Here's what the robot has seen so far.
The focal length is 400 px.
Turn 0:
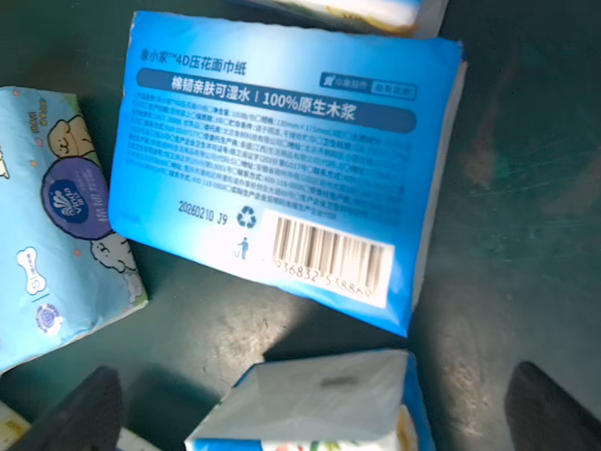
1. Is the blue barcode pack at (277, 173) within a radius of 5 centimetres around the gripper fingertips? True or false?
False
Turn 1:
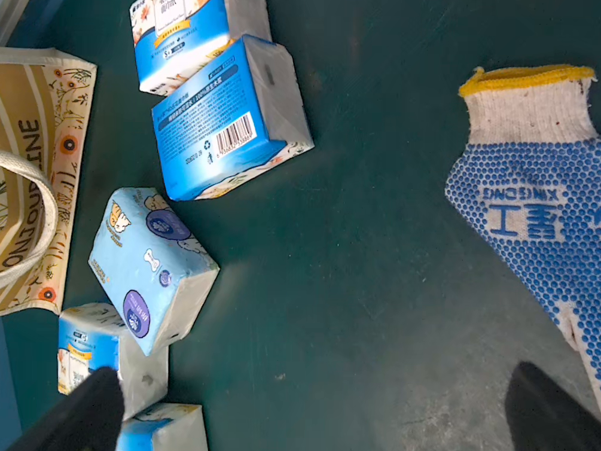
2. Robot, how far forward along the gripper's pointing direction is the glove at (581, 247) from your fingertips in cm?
12.9
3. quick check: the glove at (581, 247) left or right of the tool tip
right
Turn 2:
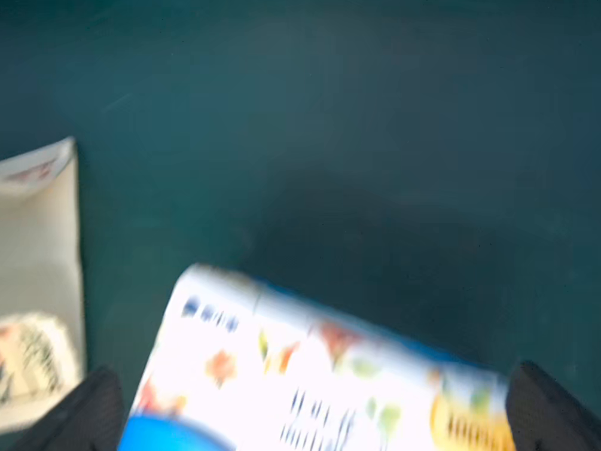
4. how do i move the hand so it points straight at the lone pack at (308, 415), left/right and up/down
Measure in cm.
right: 0.1; down: 4.6
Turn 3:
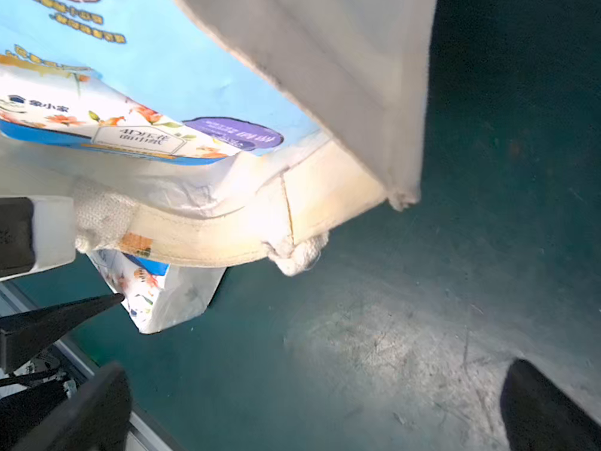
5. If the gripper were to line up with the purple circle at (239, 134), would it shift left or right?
left
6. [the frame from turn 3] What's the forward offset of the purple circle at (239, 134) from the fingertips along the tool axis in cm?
9.7
